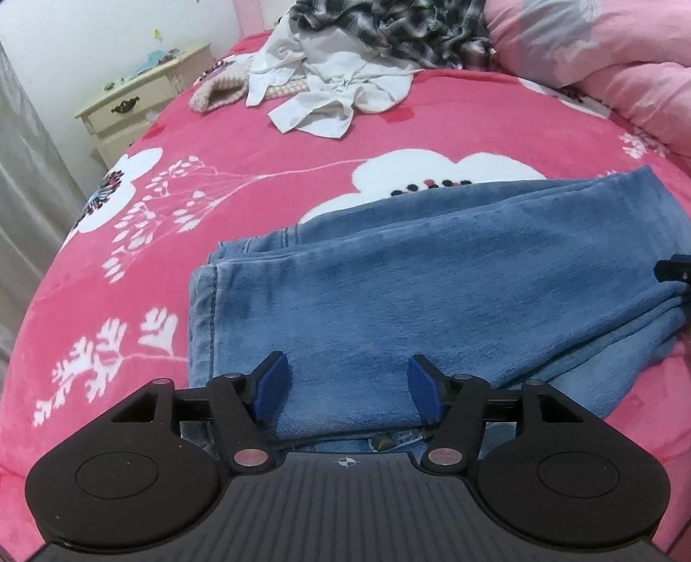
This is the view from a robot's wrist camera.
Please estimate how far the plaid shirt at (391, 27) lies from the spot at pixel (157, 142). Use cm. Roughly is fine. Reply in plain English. Approximately 44 centimetres.
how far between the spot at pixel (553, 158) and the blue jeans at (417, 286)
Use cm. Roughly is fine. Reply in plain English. It's about 25 centimetres.
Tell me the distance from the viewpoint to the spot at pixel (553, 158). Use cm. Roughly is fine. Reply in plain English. About 29 centimetres from the camera.
